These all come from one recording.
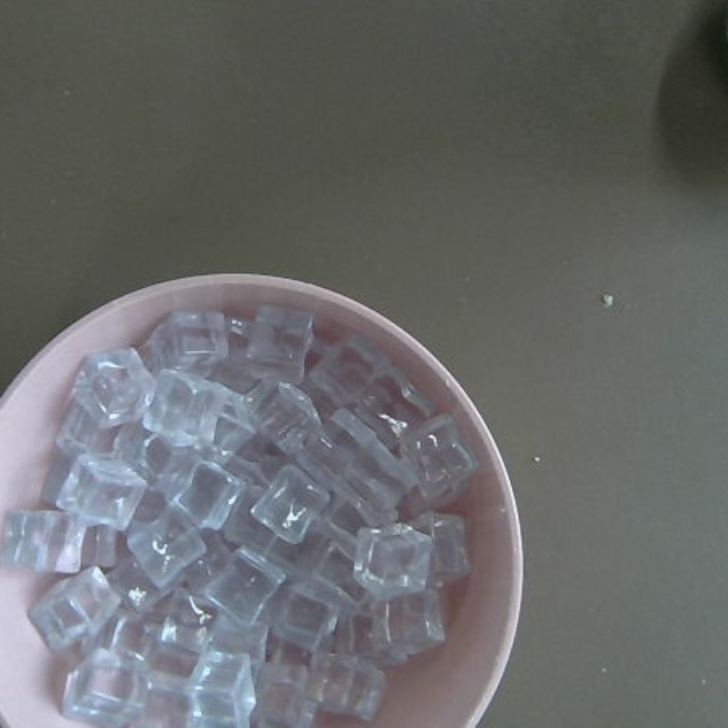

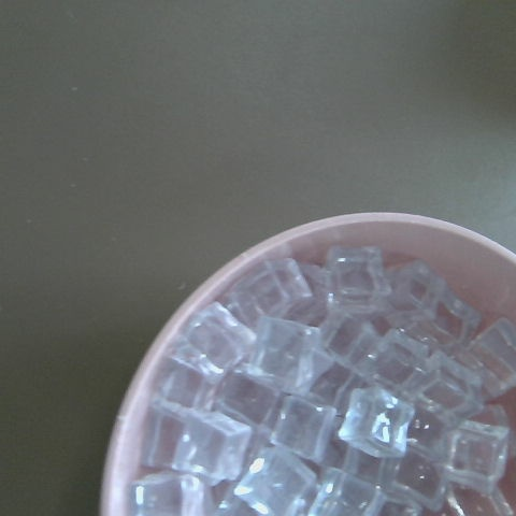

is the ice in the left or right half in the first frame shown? left
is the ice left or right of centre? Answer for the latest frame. right
